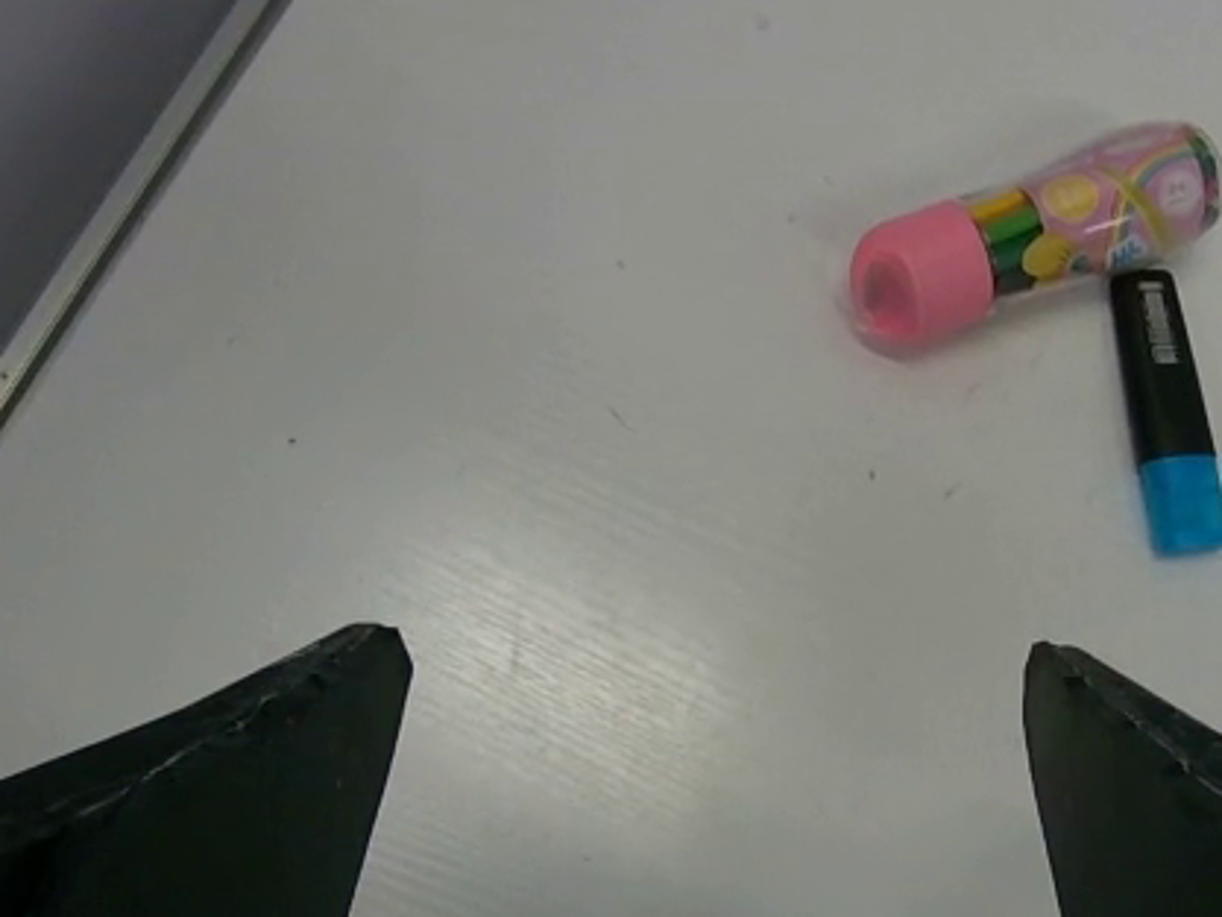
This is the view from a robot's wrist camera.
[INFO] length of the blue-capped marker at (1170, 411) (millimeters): 104
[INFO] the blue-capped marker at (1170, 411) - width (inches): 1
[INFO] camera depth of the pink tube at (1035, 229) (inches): 15
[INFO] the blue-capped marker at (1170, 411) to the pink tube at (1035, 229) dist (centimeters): 8
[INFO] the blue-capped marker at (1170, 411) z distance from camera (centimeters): 40
